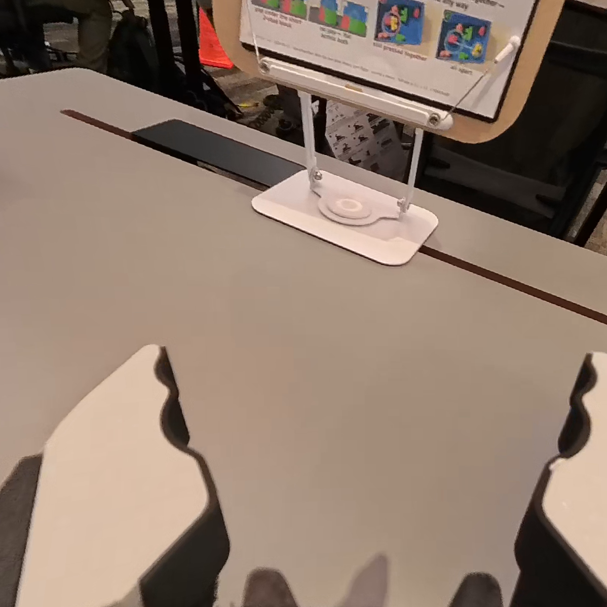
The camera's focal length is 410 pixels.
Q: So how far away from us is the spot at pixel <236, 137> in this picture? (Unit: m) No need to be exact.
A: 0.76m.
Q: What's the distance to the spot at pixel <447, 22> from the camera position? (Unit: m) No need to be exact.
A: The camera is 0.40m from the spot at pixel <447, 22>.
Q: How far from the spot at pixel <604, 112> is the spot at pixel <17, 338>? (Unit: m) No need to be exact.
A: 1.16m
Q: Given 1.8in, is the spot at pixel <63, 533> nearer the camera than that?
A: no
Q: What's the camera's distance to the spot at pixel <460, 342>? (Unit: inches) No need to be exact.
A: Estimated at 16in.
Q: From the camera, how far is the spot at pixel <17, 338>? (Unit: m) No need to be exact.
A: Its depth is about 0.39m.
